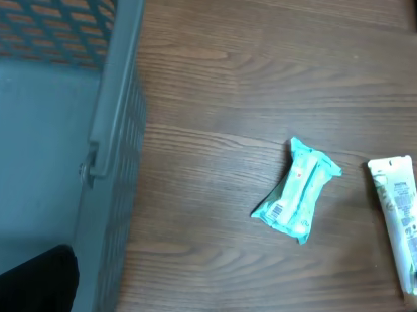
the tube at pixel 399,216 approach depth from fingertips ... 29.6 centimeters
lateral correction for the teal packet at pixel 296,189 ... right
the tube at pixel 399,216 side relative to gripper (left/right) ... right
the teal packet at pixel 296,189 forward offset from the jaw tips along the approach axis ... 30.3 centimeters
